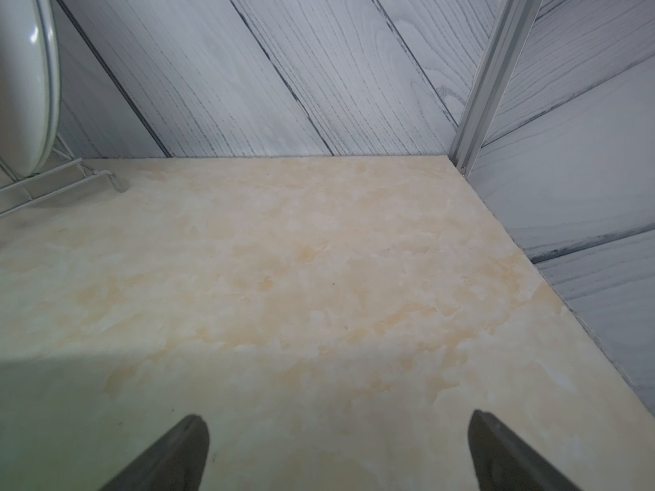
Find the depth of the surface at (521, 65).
331 millimetres
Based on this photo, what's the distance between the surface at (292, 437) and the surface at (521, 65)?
433 millimetres
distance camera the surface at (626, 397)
178 millimetres
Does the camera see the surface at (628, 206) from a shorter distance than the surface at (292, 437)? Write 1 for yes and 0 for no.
0
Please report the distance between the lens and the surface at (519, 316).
221 millimetres
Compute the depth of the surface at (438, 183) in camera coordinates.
360 millimetres
